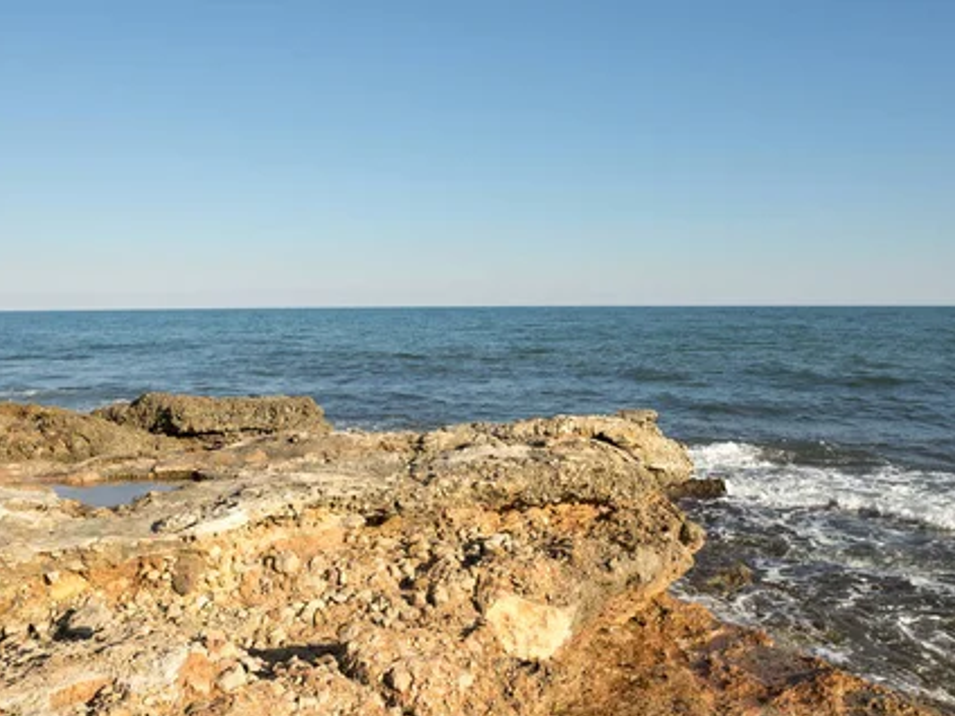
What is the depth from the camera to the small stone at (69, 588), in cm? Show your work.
Opposite edges: (47, 585), (88, 585)
Actual size across the line of sight ≈ 27.7 cm
Apparent size = 88 − 47 = 41 px
Focal length ≈ 720 px
Distance from the camera = focal length × actual size ÷ apparent size = 720 × 27.7 ÷ 41 = 486.4 cm
